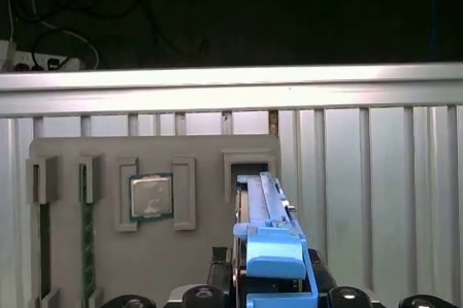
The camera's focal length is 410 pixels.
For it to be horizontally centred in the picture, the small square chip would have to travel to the right.
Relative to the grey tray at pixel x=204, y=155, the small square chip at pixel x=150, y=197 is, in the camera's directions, 43 mm left, 33 mm down and 14 mm back.
